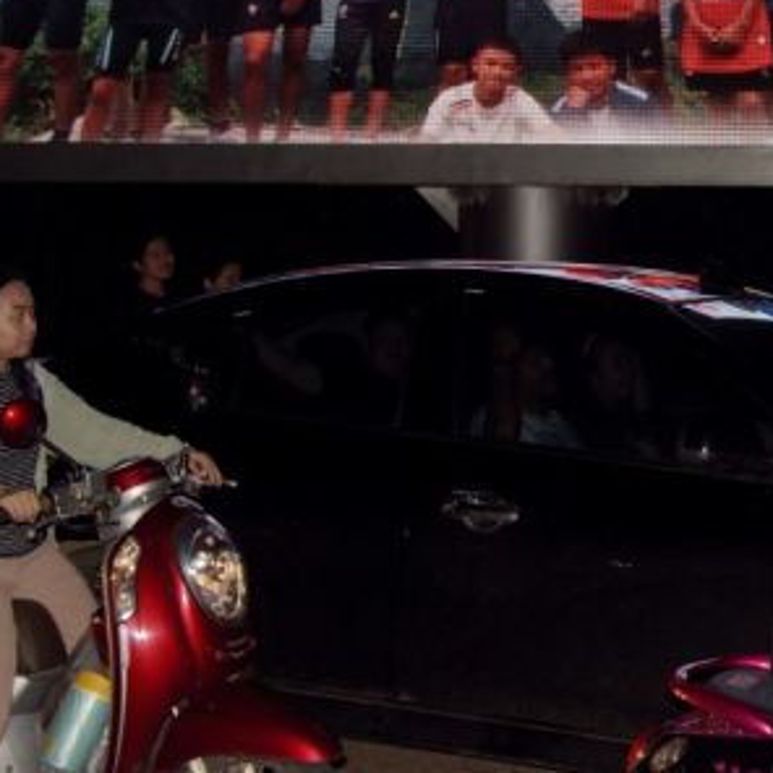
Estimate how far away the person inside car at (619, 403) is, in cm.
648.4
